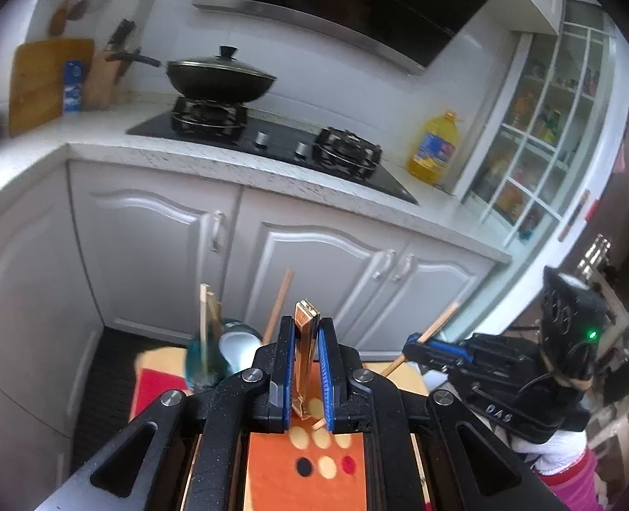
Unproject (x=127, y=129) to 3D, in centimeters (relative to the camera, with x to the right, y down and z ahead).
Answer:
(-43.2, -30.1, 44.6)

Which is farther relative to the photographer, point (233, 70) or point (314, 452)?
point (233, 70)

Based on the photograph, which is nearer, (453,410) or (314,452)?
(453,410)

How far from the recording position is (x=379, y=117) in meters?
0.972

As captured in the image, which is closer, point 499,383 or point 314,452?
point 499,383

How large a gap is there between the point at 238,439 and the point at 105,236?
704 mm

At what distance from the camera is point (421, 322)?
3.143ft

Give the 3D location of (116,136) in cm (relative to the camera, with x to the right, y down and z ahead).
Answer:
(-43.0, -26.7, 41.0)

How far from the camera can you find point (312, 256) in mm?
661

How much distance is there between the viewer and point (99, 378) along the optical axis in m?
0.601

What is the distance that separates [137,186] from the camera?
46.3 cm

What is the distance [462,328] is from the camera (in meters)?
0.966

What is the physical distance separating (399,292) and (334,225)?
14.11 inches

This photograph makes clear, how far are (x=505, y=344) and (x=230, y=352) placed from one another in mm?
326

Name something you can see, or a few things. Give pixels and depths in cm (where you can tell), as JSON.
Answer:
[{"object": "teal cup", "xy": [206, 360], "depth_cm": 31.2}, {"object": "white bowl", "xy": [237, 347], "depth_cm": 32.3}, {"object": "brown-handled utensil", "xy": [305, 350], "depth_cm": 12.0}, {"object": "chopstick", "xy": [436, 325]}, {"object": "orange cloth", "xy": [303, 483], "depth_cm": 28.9}]

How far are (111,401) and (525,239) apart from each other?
5.146 ft

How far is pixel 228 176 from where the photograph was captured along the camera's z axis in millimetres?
473

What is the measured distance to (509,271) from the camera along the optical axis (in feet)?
2.613
